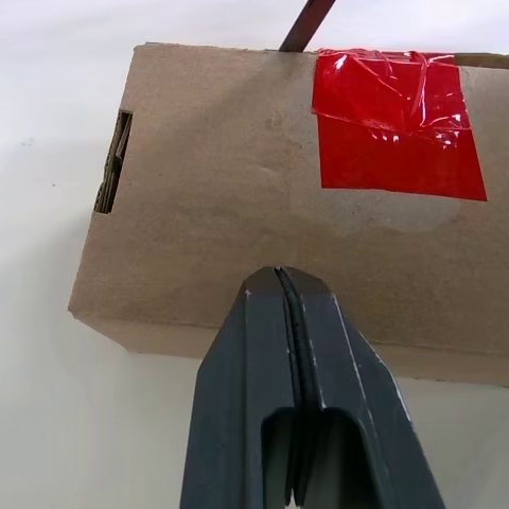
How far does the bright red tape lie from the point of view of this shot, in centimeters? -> It's 11.3 cm away.
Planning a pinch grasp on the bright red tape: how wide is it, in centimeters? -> The bright red tape: about 4.2 cm.
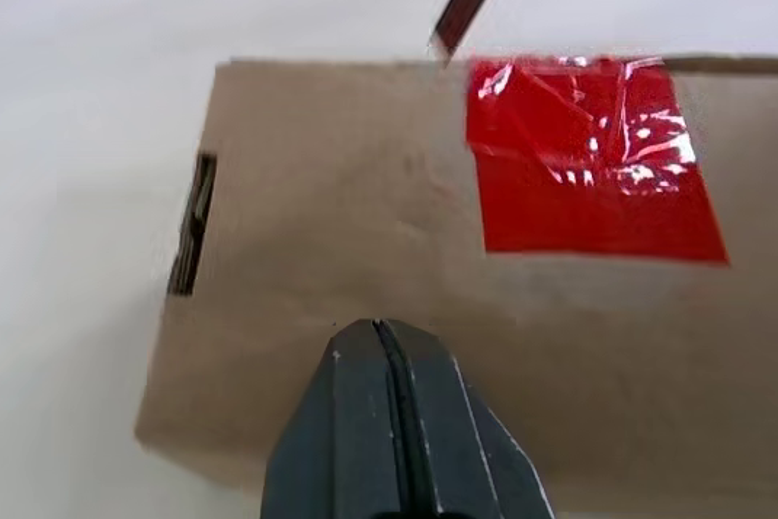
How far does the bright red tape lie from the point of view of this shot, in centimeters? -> It's 11.3 cm away.
